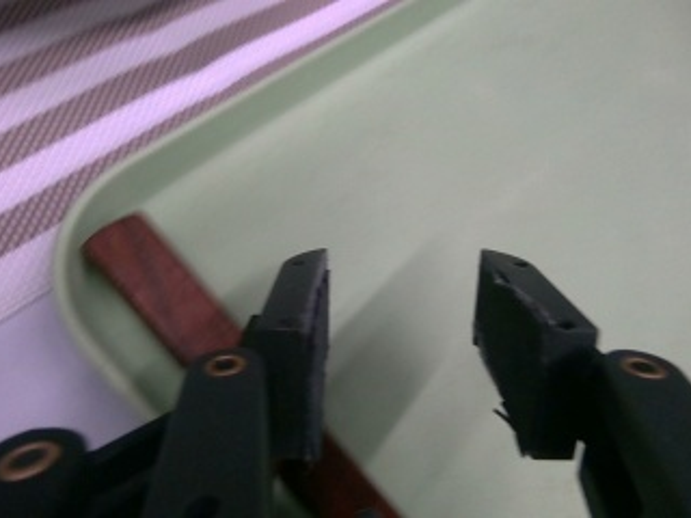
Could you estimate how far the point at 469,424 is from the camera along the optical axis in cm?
11.9

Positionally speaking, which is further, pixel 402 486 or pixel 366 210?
pixel 366 210

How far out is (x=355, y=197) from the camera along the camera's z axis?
0.471 feet

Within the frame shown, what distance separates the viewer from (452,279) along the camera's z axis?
137 millimetres

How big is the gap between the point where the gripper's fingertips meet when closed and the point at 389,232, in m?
0.031

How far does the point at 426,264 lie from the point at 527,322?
2.49 inches

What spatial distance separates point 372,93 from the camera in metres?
0.163

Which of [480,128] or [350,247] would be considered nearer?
[350,247]

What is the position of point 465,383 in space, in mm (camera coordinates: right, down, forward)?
(32, 33, 124)

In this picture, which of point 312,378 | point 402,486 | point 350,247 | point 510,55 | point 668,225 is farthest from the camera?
point 510,55

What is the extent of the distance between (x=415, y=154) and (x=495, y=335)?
84 mm

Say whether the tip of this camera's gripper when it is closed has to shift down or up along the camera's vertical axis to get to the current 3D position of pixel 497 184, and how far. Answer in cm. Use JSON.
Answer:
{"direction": "up", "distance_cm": 3.3}

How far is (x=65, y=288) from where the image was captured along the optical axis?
0.105m

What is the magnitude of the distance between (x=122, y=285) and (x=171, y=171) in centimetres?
3.5

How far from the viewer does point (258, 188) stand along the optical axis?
0.139 m

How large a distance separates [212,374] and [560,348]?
2.02 inches

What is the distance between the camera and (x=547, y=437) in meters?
0.072

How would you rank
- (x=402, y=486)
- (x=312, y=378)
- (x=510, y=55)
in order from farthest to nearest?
(x=510, y=55)
(x=402, y=486)
(x=312, y=378)

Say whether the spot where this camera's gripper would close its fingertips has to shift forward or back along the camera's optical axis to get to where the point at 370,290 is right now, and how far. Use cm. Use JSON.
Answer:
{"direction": "forward", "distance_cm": 1.8}

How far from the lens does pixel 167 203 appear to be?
0.430 ft

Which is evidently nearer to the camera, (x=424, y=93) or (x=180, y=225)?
(x=180, y=225)

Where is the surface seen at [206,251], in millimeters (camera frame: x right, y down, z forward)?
(-37, -2, 127)

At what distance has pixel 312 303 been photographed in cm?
8.0

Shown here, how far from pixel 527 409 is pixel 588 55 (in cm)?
18.4

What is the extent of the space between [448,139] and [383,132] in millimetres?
23

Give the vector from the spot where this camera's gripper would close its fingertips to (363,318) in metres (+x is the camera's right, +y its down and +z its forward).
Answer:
(-0.009, 0.009, 0.014)

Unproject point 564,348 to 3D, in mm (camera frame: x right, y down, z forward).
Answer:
(33, 13, 69)
